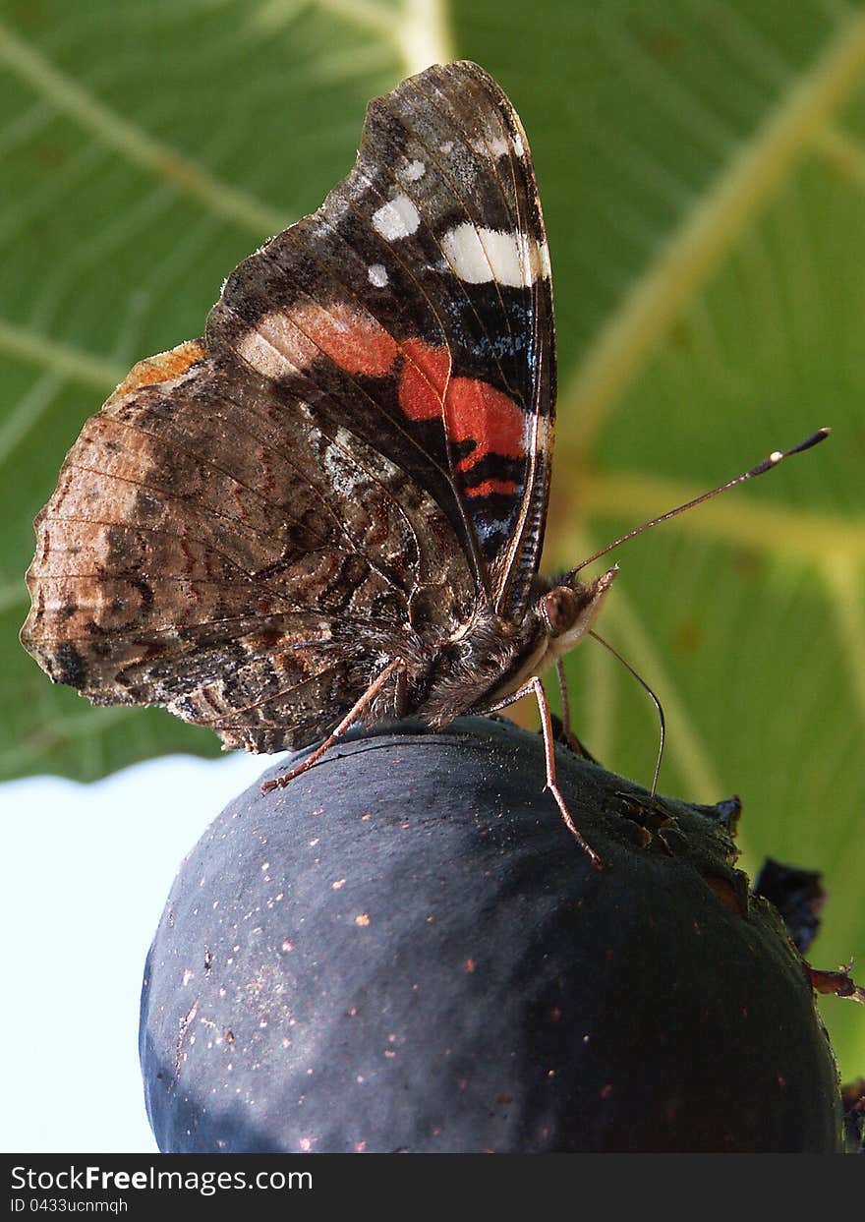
1. Less than 0.3m from the camera: is that where the butterfly near (333, 464) is?
Yes.
2. How far does the camera sit from the dark purple fig in m? Leave out the unit.
0.106
3. Do you think the spot at (153, 536) or the spot at (417, 1003) is closer to the camera?
spot at (417, 1003)
